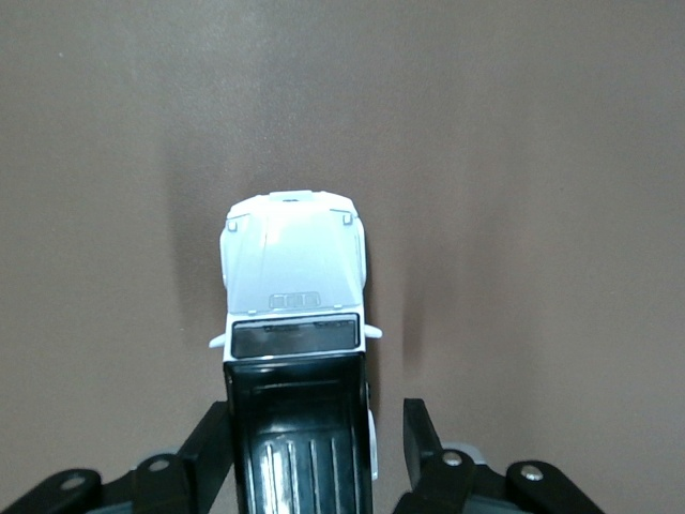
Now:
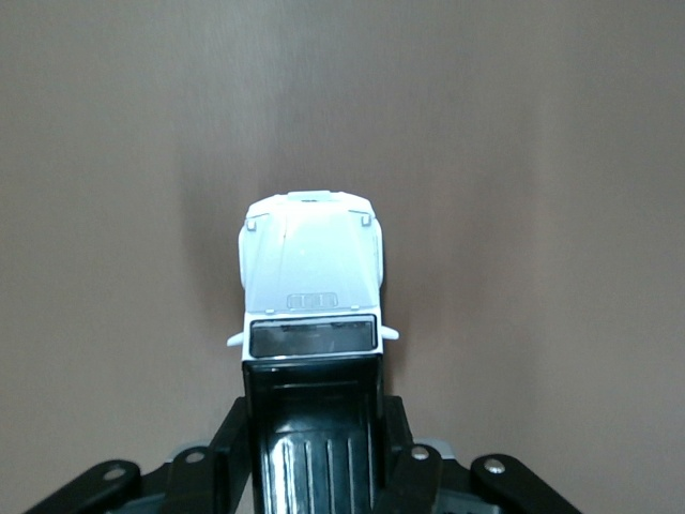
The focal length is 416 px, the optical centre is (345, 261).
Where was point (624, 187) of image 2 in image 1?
[607, 360]
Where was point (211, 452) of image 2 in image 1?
on the gripper
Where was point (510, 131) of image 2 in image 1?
[497, 316]
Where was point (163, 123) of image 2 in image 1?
[166, 327]
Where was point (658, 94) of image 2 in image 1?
[635, 274]
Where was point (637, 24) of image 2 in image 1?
[612, 213]
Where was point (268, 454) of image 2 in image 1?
moved
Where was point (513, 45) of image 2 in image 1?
[497, 238]
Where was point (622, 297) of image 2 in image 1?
[608, 459]
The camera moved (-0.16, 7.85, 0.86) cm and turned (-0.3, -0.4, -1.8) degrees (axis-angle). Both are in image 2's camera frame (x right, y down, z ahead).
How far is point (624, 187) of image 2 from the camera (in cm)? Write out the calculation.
Match in image 1: (607, 360)
Lens distortion: small
Corrected for the turn = (607, 360) rotated by (0.3, 0.4, 1.8) degrees = (608, 366)
Disparity in y = 366 - 187 = 179 px
Pixels from centre = 366 - 261 = 105 px
Depth = (focal length * move down - pixels from centre * move ahead) / disparity = (416 * 7.85 - 105 * 0.86) / 179 = (3265.6 - 90.3) / 179 = 3175.3 / 179 = 17.7 cm
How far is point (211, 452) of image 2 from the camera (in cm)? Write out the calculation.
Match in image 1: it moves with the camera, so can't triangulate
Estimated depth: about 11.7 cm
